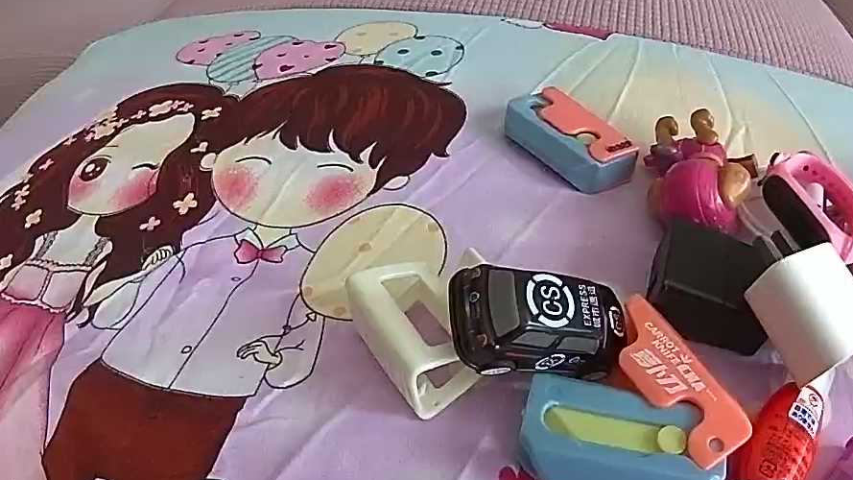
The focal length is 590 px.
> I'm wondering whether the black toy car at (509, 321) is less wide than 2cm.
No.
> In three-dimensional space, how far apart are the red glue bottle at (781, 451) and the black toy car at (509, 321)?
10.2cm.
